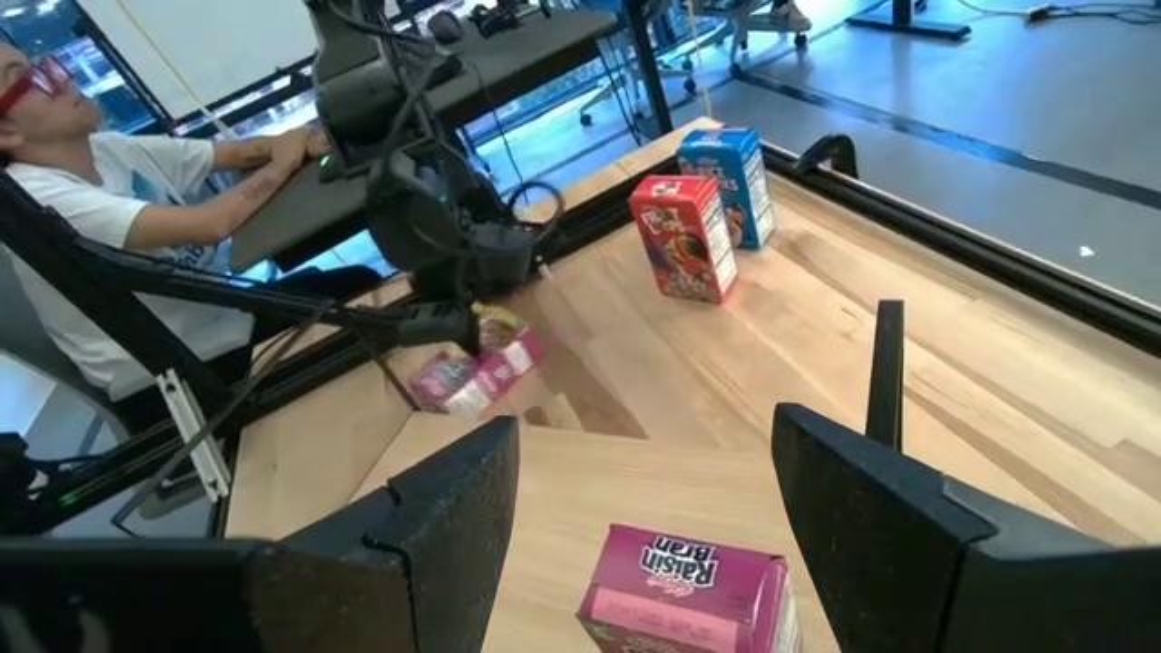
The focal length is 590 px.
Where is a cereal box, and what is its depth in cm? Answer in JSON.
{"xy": [690, 590], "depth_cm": 21.4}
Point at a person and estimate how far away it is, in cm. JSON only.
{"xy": [109, 165], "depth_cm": 112.9}
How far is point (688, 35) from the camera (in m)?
3.39
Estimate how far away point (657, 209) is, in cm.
54.7
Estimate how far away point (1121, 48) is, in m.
2.30
